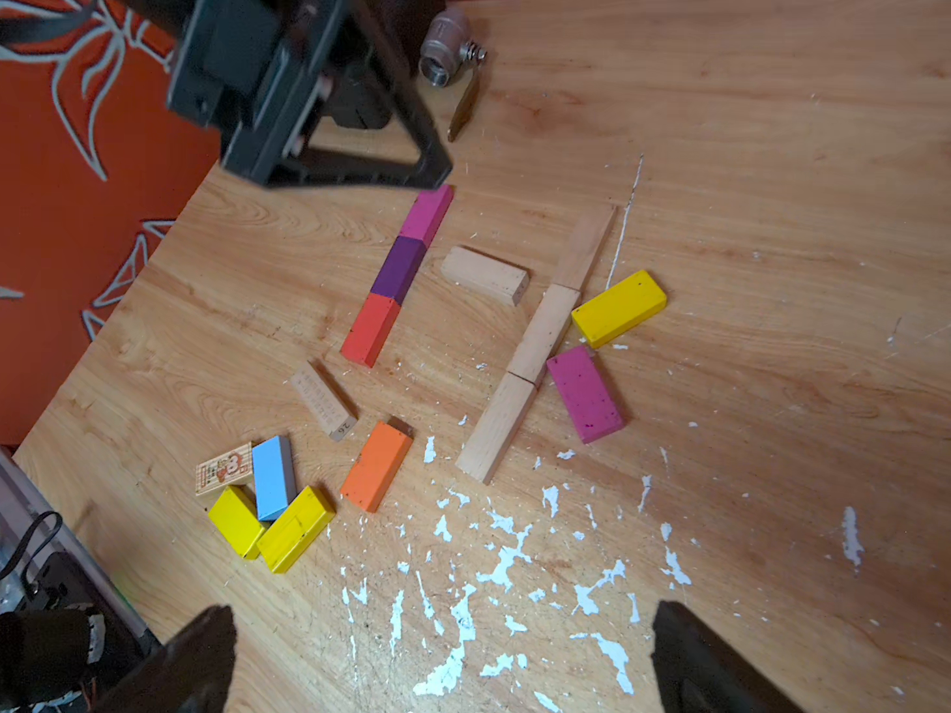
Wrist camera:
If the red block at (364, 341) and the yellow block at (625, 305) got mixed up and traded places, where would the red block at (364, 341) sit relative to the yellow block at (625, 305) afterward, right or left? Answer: right
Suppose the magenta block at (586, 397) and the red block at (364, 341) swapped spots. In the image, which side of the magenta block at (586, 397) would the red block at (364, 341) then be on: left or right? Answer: right
